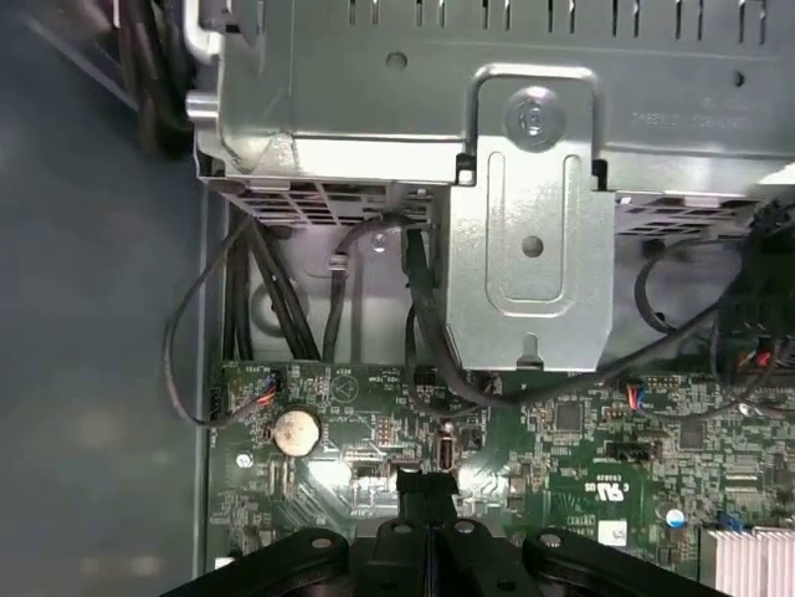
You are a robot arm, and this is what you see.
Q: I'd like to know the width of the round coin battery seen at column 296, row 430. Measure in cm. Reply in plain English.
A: 2.1 centimeters or so.
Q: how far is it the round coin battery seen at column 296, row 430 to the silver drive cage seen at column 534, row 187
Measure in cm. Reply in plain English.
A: About 14.3 centimeters, straight-line.
